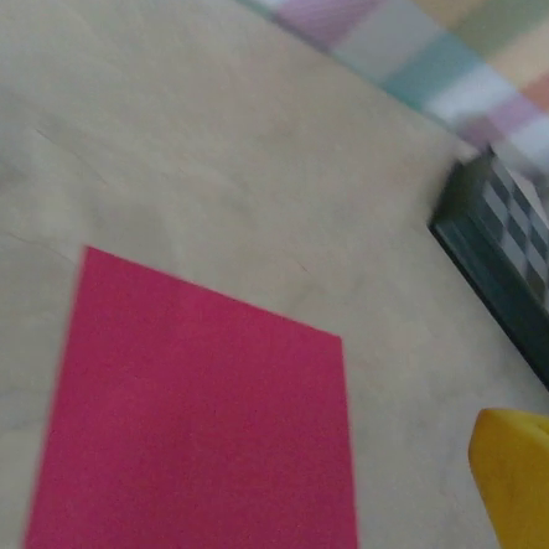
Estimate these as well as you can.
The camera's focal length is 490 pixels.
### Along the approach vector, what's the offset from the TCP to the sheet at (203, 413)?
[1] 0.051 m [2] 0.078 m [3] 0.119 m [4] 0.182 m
3

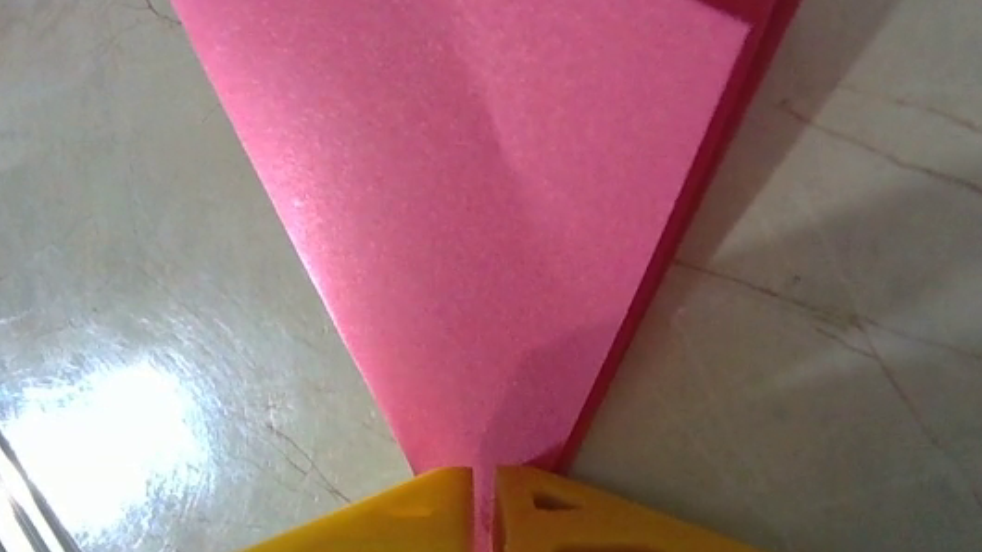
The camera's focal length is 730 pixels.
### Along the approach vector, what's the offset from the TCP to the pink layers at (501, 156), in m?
0.011 m

